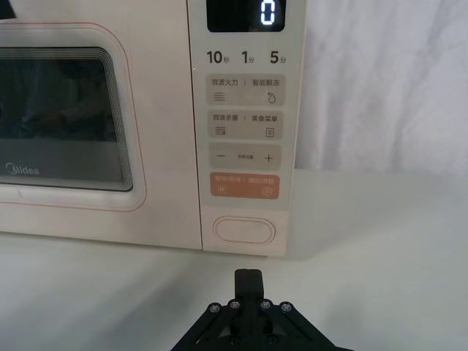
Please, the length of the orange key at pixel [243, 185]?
5.9 centimetres
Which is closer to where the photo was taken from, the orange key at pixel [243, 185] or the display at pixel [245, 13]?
the display
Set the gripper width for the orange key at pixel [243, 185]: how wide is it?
2.2 centimetres
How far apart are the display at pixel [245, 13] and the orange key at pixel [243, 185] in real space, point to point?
12.7 centimetres
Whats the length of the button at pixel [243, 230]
5.6 centimetres
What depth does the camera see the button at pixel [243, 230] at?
26.4 centimetres
